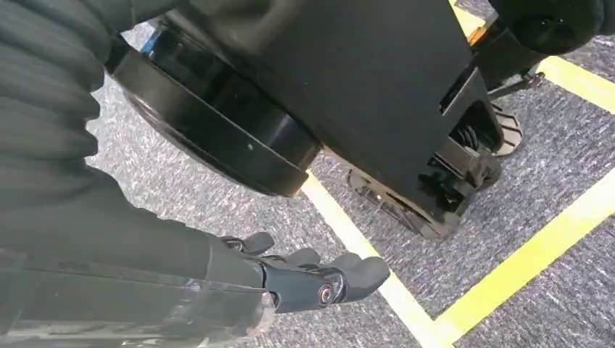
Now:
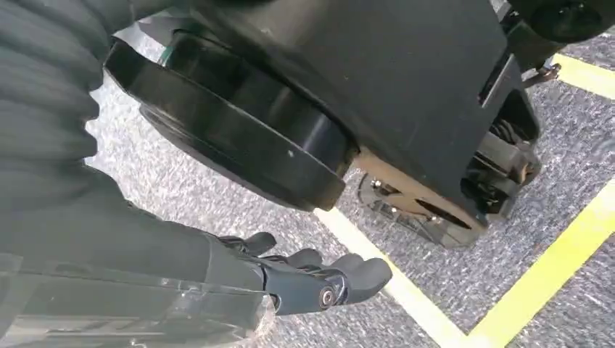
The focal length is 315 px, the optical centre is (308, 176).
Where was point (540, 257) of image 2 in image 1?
[511, 255]
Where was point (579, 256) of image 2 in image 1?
[545, 257]
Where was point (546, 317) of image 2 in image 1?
[507, 310]
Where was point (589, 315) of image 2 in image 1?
[546, 312]
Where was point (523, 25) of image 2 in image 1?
[509, 32]
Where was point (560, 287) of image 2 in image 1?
[525, 284]
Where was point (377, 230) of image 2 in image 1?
[362, 215]
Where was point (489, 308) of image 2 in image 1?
[457, 297]
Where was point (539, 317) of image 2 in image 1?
[501, 310]
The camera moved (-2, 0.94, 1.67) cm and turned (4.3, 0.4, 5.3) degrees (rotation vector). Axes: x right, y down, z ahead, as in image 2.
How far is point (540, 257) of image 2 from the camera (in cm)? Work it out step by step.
In image 1: (511, 255)
Lens distortion: small
Without the rotation = (511, 255) rotated by (-4.3, -0.4, -5.3) degrees = (519, 261)
Shift in x = 519 − 540 = -21 px
Pixels from centre = 519 − 308 = 211 px
Depth = (focal length × move right − pixels from centre × move ahead) ÷ shift = (315 × (-2) − 211 × 1.67) ÷ (-21) = (-630 − 352.37) ÷ (-21) = -982.37 ÷ (-21) = 46.8 cm
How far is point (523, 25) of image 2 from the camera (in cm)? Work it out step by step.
In image 1: (509, 32)
Lens distortion: small
Without the rotation = (509, 32) rotated by (-4.3, -0.4, -5.3) degrees = (487, 43)
Shift in x = 487 − 523 = -36 px
Pixels from centre = 487 − 308 = 179 px
Depth = (focal length × move right − pixels from centre × move ahead) ÷ shift = (315 × (-2) − 179 × 1.67) ÷ (-36) = (-630 − 298.93) ÷ (-36) = -928.93 ÷ (-36) = 25.8 cm
